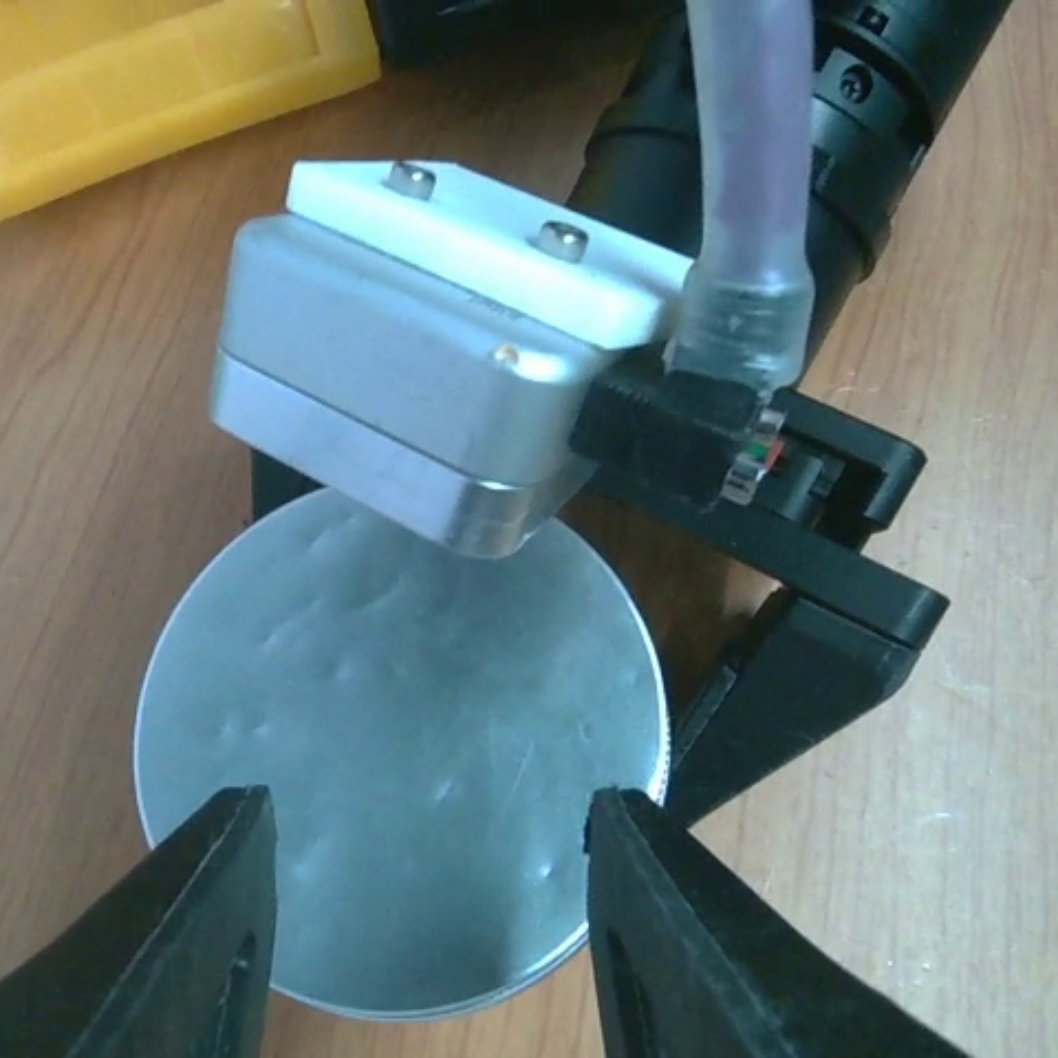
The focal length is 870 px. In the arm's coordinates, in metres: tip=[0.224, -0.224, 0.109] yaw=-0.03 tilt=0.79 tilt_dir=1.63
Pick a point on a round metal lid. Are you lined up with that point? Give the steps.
Round metal lid: at (428, 704)
Spot straight below the gripper: (453, 846)
Error right in the image ≈ -0.004 m
Error up in the image ≈ 0.021 m
Image right, in the arm's axes = (cos(yaw), sin(yaw)) = (cos(-0.03), sin(-0.03)) = (1.000, -0.030)
Image up, in the arm's axes = (-sin(yaw), cos(yaw)) = (0.030, 1.000)
Move = error right × image right + error up × image up = -0.004 × (1.000, -0.030) + 0.021 × (0.030, 1.000) = (-0.003, 0.021) m
New position = tip + move = (0.224, -0.224) + (-0.003, 0.021) = (0.221, -0.203) m
Length of the move = √((-0.003)² + 0.021²) = 0.021 m
Lined up (within 0.02 m)? 0.021 ≥ 0.02, so no
